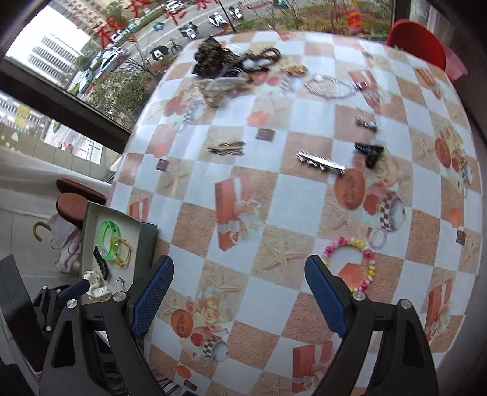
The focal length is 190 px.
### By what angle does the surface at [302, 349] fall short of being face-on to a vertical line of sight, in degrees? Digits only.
0

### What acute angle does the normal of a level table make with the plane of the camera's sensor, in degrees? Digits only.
68

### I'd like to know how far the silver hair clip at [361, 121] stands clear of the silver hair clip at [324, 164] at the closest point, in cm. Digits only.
7.7

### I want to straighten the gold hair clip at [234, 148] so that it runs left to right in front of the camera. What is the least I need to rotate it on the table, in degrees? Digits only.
7

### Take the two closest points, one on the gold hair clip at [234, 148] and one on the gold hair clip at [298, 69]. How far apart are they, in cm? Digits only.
16.1

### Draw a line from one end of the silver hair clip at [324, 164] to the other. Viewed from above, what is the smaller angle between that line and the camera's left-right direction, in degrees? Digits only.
27

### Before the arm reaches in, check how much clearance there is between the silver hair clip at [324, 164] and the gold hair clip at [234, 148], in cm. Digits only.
7.6

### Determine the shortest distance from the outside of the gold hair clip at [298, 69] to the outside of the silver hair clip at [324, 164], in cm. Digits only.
16.0

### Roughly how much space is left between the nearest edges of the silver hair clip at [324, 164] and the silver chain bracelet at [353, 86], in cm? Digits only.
11.0

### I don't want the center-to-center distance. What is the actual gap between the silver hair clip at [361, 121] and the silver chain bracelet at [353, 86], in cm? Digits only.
3.0

